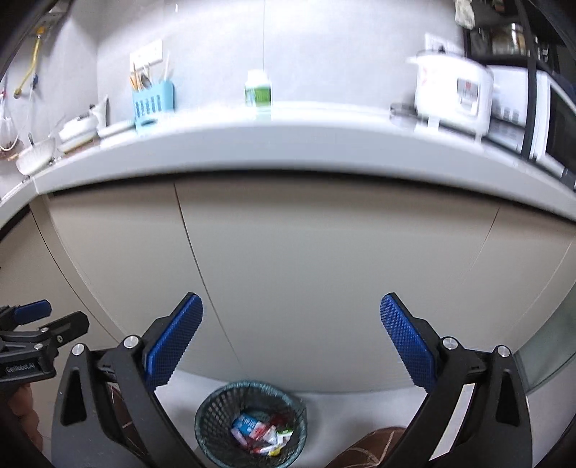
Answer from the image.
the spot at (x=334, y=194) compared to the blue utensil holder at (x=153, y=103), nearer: The spot at (x=334, y=194).
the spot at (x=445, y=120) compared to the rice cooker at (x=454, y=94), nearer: The rice cooker at (x=454, y=94).
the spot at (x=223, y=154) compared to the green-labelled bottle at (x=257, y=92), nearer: The spot at (x=223, y=154).
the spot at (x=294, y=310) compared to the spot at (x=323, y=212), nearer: The spot at (x=323, y=212).
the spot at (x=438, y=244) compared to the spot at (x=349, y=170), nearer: The spot at (x=349, y=170).
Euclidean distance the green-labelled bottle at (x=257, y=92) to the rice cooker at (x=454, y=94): 43.1 cm.
